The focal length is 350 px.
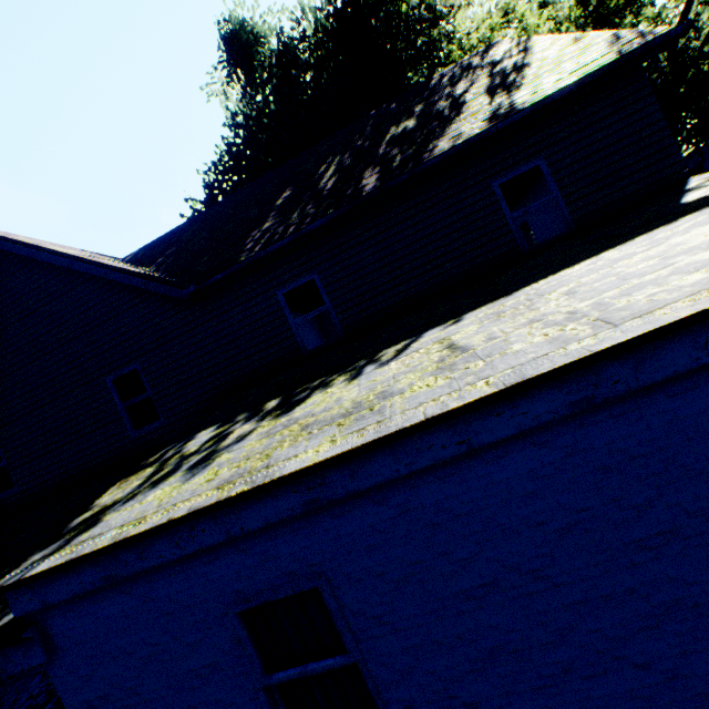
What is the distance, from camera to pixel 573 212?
686 centimetres

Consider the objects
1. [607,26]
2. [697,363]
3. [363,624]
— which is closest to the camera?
[697,363]

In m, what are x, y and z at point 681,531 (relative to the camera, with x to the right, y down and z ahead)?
(2.25, 1.21, 2.43)

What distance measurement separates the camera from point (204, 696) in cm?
320

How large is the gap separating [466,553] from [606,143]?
7.81 metres

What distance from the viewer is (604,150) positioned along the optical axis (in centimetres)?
668

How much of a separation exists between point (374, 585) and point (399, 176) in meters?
6.94

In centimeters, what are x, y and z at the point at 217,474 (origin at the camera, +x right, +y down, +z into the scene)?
(-131, 115, 341)

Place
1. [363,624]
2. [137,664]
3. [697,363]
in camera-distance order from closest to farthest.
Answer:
[697,363] < [363,624] < [137,664]

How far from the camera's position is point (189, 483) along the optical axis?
3.54 metres

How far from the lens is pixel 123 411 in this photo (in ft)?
29.3

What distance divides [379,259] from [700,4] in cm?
1427

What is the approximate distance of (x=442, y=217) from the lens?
7270mm

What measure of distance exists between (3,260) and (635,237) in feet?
44.2

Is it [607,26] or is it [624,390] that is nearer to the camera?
[624,390]

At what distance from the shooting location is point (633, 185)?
6652 millimetres

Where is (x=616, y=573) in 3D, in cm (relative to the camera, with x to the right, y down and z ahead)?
(187, 156, 253)

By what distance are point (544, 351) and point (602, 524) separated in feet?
4.20

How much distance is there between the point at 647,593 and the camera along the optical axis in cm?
250

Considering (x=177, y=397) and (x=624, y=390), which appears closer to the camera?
(x=624, y=390)

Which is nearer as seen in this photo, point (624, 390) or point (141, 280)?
point (624, 390)

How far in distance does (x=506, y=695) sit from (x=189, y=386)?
798 cm

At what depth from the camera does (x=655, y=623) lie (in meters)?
2.51
